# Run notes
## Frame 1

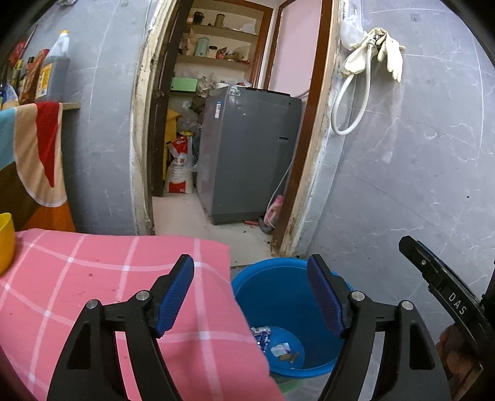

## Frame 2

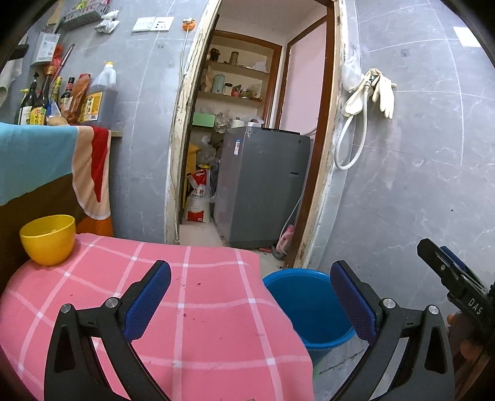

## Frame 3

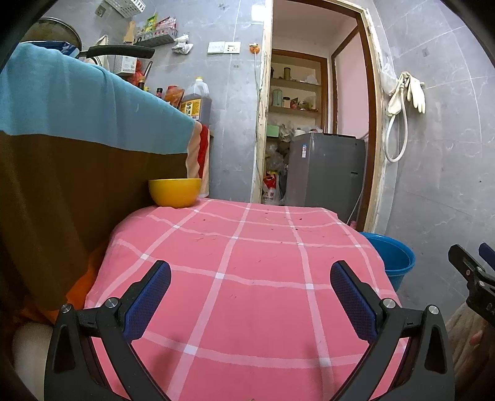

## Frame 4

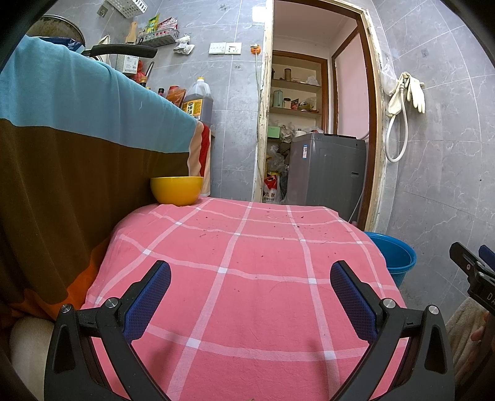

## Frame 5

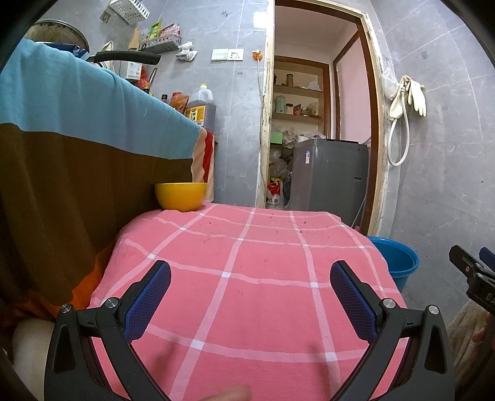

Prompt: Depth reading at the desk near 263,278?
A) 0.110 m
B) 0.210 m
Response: B)

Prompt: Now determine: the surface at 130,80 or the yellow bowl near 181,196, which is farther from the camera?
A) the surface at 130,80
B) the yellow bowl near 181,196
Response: A)

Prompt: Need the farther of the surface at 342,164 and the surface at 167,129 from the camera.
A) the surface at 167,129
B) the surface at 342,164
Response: B)

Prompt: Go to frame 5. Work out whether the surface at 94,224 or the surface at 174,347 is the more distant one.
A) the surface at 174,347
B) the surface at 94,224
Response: B)

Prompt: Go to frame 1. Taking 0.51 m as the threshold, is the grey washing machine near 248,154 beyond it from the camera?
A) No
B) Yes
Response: B)

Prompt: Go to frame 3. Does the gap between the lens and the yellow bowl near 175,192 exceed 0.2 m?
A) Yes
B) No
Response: A)

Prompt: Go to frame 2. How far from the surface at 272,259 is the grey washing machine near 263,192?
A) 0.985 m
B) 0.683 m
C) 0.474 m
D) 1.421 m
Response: C)

